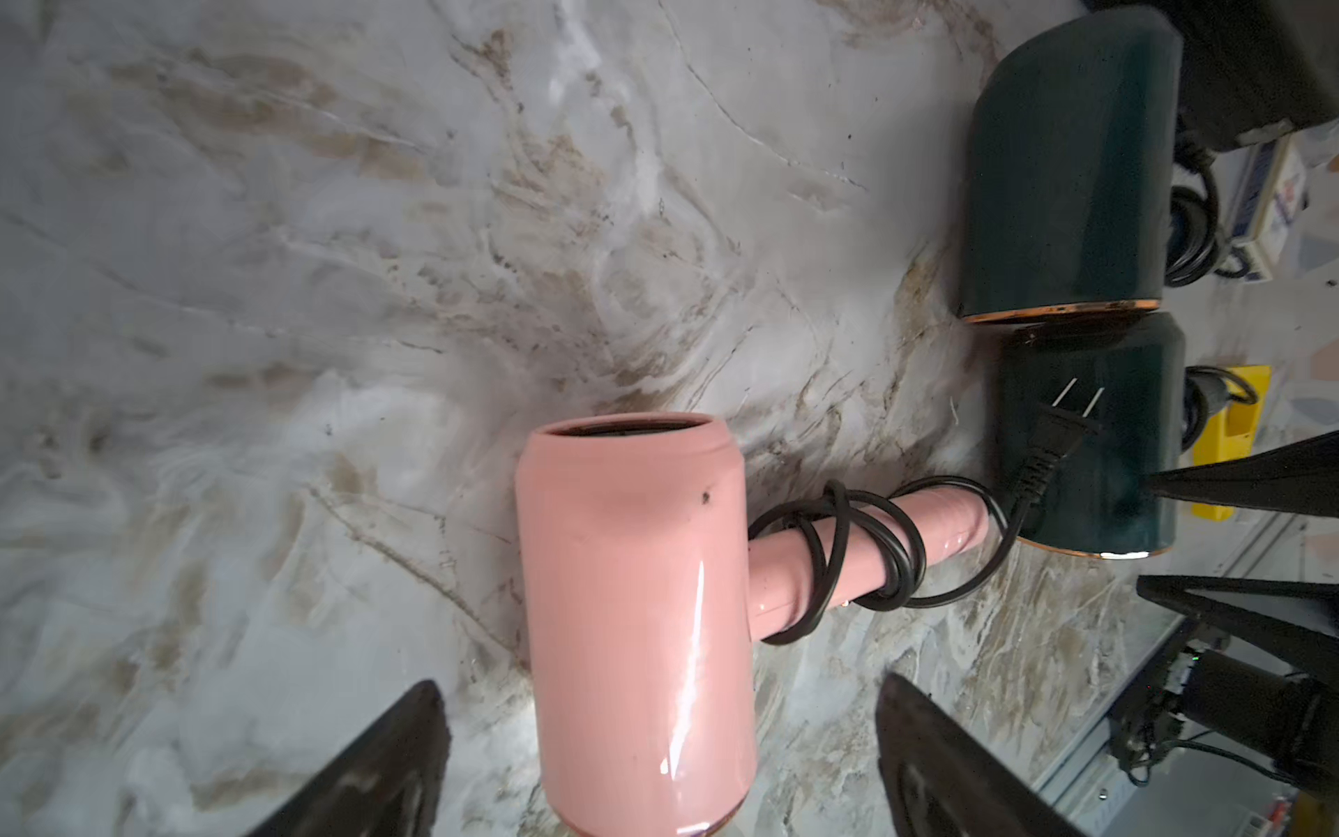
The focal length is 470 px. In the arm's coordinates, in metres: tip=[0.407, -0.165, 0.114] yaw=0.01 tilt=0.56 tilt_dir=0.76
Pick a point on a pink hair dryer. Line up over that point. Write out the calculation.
Pink hair dryer: pixel (653, 588)
Going straight down, the gripper lands at: (610, 626)
Gap right in the image ≈ 0.011 m
Gap up in the image ≈ 0.009 m
Image right, in the arm's axes = (cos(yaw), sin(yaw)) = (cos(0.01), sin(0.01)) = (1.000, 0.010)
Image up, in the arm's axes = (-sin(yaw), cos(yaw)) = (-0.010, 1.000)
Move = gap right · image right + gap up · image up = 0.011 · (1.000, 0.010) + 0.009 · (-0.010, 1.000) = (0.011, 0.009) m
Goal = tip + move = (0.407, -0.165) + (0.011, 0.009) = (0.418, -0.156) m
Length of the move = √(0.011² + 0.009²) = 0.014 m
Already lined up (within 0.02 m)? 0.014 < 0.02, so yes
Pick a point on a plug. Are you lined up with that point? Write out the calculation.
Plug: pixel (1062, 425)
Going straight down, the gripper lands at: (610, 626)
Gap right in the image ≈ 0.241 m
Gap up in the image ≈ 0.040 m
Image right, in the arm's axes = (cos(yaw), sin(yaw)) = (cos(0.01), sin(0.01)) = (1.000, 0.010)
Image up, in the arm's axes = (-sin(yaw), cos(yaw)) = (-0.010, 1.000)
Move = gap right · image right + gap up · image up = 0.241 · (1.000, 0.010) + 0.040 · (-0.010, 1.000) = (0.241, 0.042) m
Goal = tip + move = (0.407, -0.165) + (0.241, 0.042) = (0.648, -0.123) m
Length of the move = √(0.241² + 0.042²) = 0.245 m
Lined up (within 0.02 m)? 0.245 ≥ 0.02, so no
